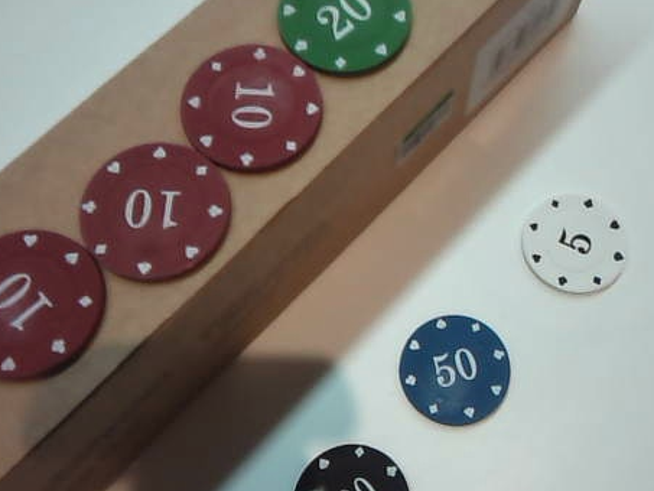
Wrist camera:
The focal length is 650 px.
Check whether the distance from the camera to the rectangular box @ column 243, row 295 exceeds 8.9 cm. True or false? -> true
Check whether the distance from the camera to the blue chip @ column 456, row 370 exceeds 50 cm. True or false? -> false
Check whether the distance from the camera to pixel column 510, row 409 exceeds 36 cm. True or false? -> false
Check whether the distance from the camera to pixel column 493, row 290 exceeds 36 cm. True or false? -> false
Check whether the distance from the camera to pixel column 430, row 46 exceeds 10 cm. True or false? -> true
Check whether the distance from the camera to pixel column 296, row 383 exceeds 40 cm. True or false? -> false
